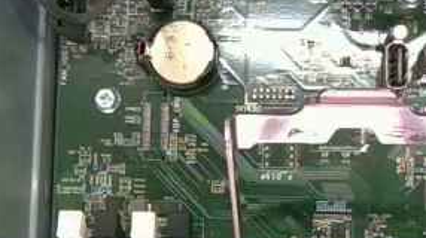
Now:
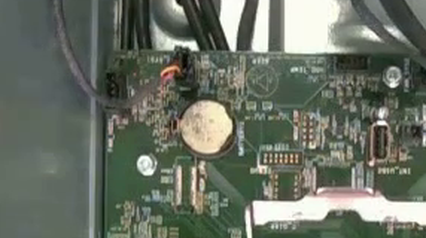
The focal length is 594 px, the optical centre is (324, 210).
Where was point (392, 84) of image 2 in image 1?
[410, 4]
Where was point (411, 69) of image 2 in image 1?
out of view
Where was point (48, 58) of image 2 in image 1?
out of view
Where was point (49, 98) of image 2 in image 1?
out of view
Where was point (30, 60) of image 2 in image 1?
out of view
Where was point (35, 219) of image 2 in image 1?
out of view
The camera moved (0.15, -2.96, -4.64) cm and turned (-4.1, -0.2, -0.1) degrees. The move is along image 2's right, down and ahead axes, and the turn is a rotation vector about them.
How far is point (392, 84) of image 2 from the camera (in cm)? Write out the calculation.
Match in image 1: (410, 4)
Lens distortion: small
Without the rotation = (410, 4) rotated by (4.1, 0.2, 0.1) degrees = (415, -45)
Shift in y = -45 - 84 = -129 px
Pixels from centre = -45 - 210 = -255 px
Depth = (focal length * move down - pixels from centre * move ahead) / shift = (594 * (-2.96) - (-255) * (-4.64)) / (-129) = (-1758.24 - 1183.2) / (-129) = -2941.44 / (-129) = 22.8 cm
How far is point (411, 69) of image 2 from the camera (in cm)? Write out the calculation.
Match in image 1: out of view, so can't triangulate
Depth ≈ 22.9 cm
